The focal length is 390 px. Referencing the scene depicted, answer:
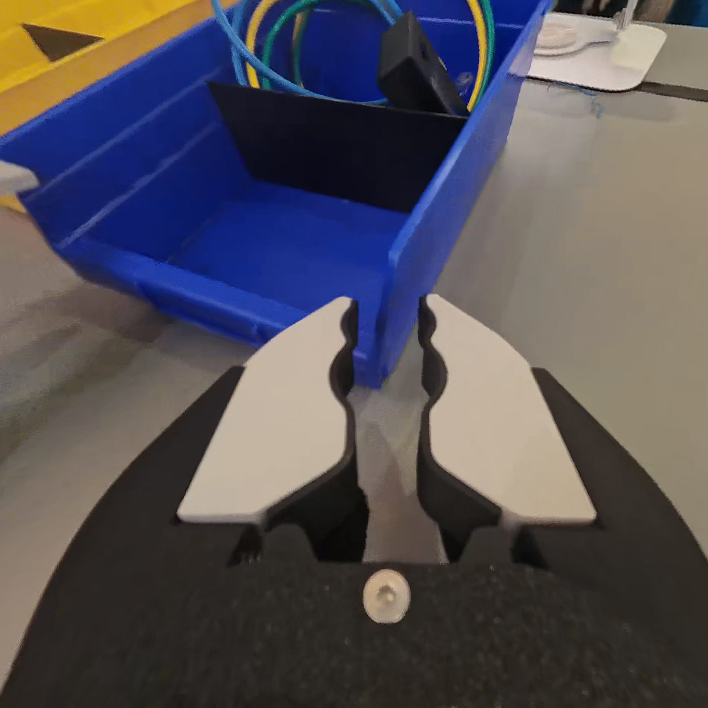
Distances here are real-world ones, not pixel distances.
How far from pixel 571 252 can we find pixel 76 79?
1.107 feet

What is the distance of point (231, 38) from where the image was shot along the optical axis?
24.2 cm

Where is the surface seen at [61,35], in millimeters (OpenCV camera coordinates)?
(-255, -284, 351)

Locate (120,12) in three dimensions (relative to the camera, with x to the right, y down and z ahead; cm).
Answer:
(-24.7, -36.9, 41.7)

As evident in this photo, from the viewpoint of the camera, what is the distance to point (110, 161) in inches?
9.32

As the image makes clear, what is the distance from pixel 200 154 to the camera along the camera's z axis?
11.09 inches

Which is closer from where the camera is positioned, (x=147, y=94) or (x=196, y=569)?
(x=196, y=569)

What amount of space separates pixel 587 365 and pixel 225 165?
0.292 meters

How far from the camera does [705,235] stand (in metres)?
0.230

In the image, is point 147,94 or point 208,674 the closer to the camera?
point 208,674

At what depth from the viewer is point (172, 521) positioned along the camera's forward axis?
0.066m

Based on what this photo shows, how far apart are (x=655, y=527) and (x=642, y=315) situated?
0.199m

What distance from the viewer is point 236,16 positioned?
10.31 inches

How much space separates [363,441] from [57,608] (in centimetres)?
14.7

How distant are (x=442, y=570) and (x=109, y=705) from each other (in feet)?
0.128

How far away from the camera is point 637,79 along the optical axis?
332 millimetres

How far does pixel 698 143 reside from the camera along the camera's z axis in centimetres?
27.8

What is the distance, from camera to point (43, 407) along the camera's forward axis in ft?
0.783

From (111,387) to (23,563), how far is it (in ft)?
0.284

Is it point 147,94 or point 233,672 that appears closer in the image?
point 233,672

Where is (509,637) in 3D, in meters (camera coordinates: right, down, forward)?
(0.019, 0.033, 0.046)
